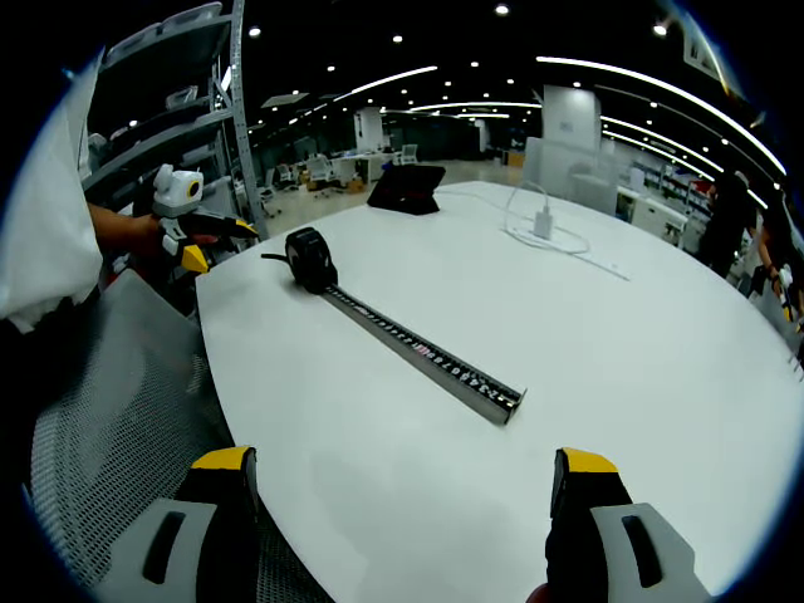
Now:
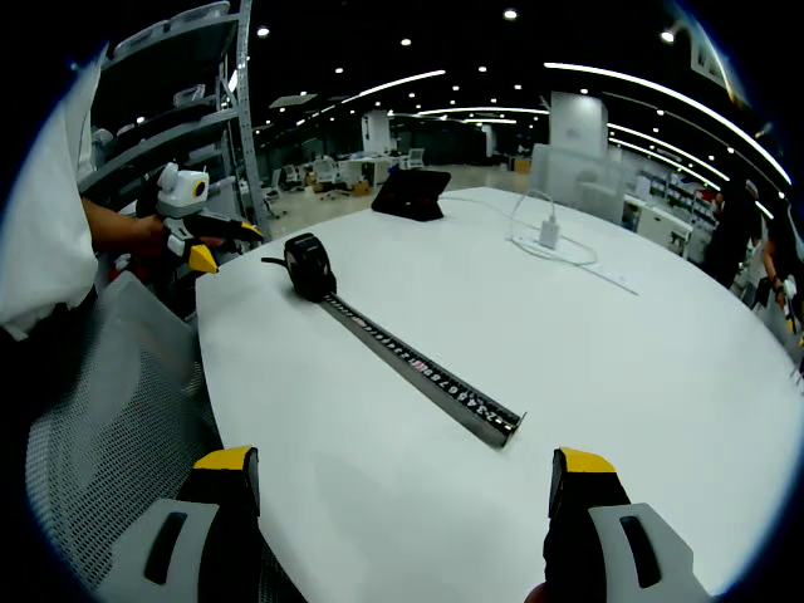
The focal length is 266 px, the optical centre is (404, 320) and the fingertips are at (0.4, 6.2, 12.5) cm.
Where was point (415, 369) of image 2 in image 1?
[418, 353]
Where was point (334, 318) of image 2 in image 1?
[337, 308]
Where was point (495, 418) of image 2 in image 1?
[497, 396]
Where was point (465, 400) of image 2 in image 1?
[467, 380]
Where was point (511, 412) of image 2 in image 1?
[512, 390]
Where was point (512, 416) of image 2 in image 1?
[513, 393]
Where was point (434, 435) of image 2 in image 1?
[434, 420]
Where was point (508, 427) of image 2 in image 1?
[509, 404]
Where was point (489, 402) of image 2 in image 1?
[490, 381]
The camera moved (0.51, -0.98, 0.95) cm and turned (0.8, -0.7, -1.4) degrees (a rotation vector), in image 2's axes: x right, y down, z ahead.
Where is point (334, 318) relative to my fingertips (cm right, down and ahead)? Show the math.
In image 1: (337, 308)
Lens distortion: small
Corrected for the turn = (337, 308) rotated by (-0.8, 0.7, 1.4) degrees = (341, 310)
Disparity in y = 310 − 318 = -8 px, too small to triangulate
Depth ≈ 31.9 cm
Right of the camera ≈ -8.6 cm
Down from the camera ≈ -0.2 cm
From the fingertips = (right, down, depth) − fingertips = (-8.6, -0.2, 31.9) − (0.4, 6.2, 12.5) = (-9.0, -6.4, 19.4) cm
Between the fingers? no
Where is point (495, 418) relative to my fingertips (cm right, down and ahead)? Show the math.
In image 1: (497, 396)
Lens distortion: too large to triangulate
Depth ≈ 18.5 cm
Right of the camera ≈ 6.9 cm
Down from the camera ≈ 7.5 cm
From the fingertips = (right, down, depth) − fingertips = (6.9, 7.5, 18.5) − (0.4, 6.2, 12.5) = (6.5, 1.3, 6.0) cm
Between the fingers? no
